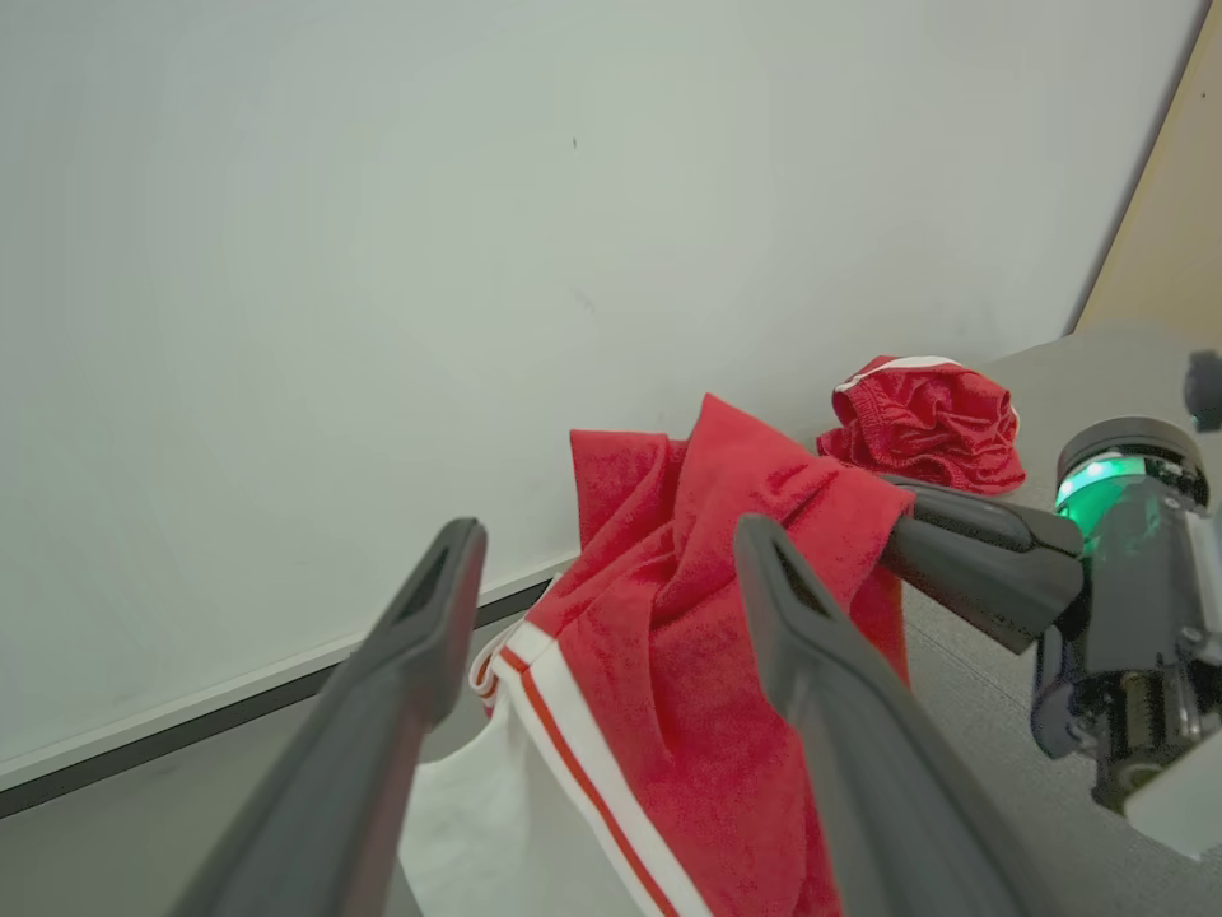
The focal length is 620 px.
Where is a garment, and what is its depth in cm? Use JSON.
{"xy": [926, 415], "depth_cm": 54.7}
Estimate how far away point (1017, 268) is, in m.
1.236
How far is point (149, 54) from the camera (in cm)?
42.2
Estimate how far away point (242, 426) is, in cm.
57.8
